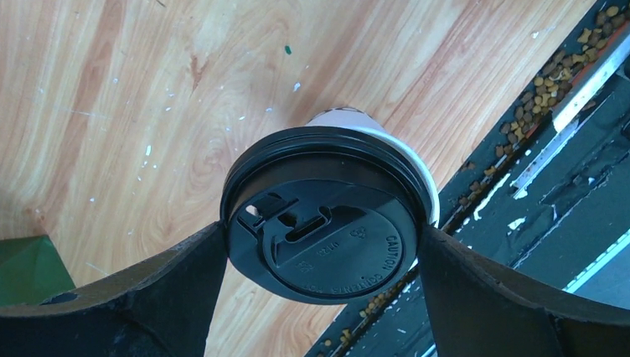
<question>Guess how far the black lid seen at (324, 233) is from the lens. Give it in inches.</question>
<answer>5.5 inches</answer>
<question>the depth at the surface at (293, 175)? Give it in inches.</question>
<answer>4.9 inches</answer>
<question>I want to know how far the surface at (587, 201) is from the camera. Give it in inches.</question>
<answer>10.9 inches</answer>
